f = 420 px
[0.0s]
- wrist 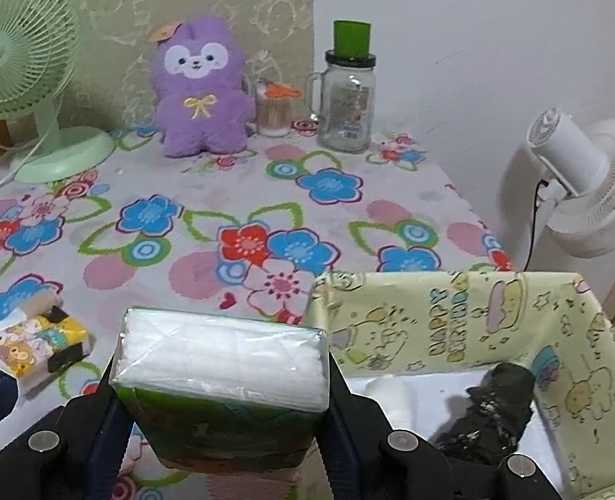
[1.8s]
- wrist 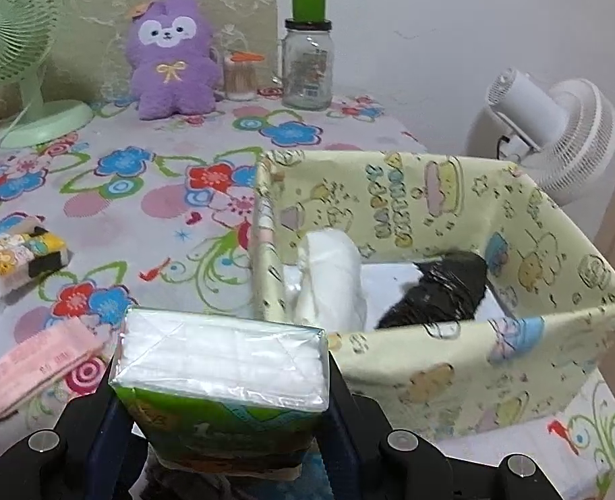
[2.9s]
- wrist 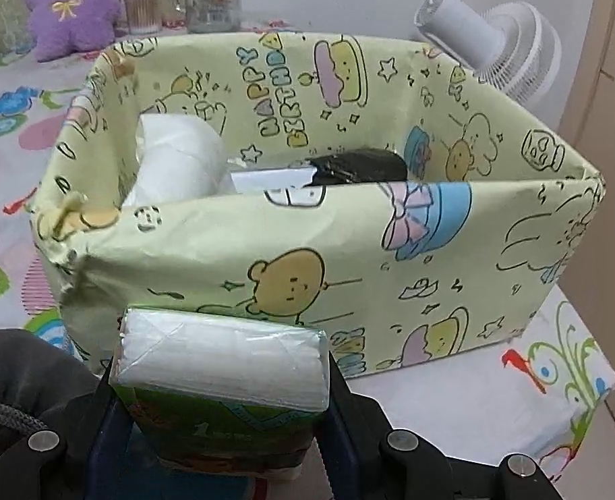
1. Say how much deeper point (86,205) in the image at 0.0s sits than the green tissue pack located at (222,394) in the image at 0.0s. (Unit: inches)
14.3 inches
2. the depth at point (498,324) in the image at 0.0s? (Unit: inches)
10.2 inches
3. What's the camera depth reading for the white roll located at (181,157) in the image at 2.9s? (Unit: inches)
5.8 inches
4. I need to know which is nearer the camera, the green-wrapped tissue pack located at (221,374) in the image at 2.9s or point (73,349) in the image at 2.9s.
The green-wrapped tissue pack located at (221,374) in the image at 2.9s
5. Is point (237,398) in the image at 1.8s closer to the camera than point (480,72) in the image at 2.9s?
Yes
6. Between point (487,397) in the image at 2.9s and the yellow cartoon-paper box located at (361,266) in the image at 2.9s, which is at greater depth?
Point (487,397) in the image at 2.9s
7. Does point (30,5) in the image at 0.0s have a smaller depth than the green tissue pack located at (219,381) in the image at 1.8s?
No
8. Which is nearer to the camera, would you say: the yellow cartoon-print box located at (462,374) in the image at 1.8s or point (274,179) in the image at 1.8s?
The yellow cartoon-print box located at (462,374) in the image at 1.8s
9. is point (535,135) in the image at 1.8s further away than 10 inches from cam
Yes
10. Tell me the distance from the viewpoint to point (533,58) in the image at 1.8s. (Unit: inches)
31.2 inches
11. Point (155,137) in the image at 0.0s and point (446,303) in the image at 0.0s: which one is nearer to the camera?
Point (446,303) in the image at 0.0s
